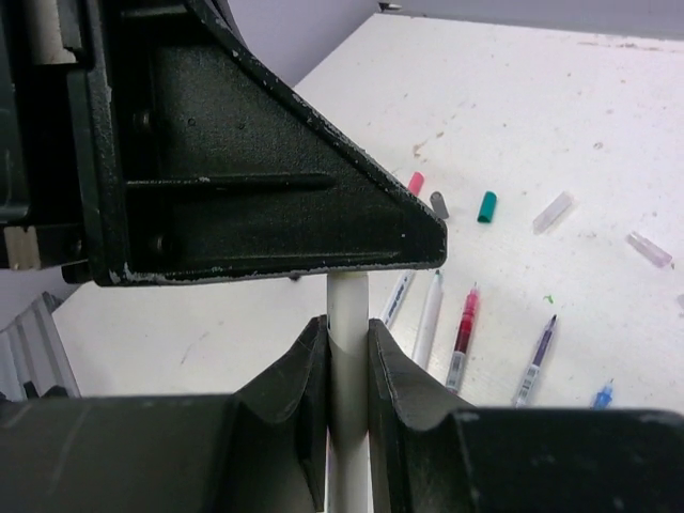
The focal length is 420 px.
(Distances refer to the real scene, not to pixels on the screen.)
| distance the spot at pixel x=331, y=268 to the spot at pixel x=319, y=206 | 0.016 m |
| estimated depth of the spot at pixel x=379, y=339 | 0.119 m |
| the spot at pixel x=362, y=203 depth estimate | 0.106 m |
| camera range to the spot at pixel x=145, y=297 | 0.525 m |
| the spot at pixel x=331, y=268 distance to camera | 0.107 m |
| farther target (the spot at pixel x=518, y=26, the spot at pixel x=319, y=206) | the spot at pixel x=518, y=26 |
